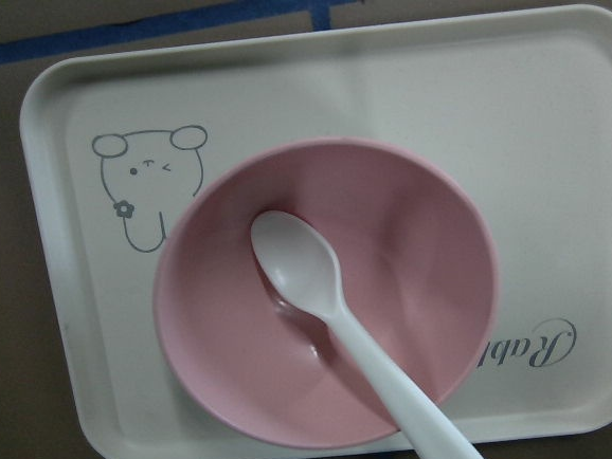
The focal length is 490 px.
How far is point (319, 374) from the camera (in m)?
0.239
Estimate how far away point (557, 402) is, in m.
0.276
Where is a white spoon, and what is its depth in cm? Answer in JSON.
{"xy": [298, 261], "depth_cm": 23.8}
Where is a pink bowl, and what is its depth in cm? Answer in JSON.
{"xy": [257, 362], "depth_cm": 22.7}
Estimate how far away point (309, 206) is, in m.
0.231
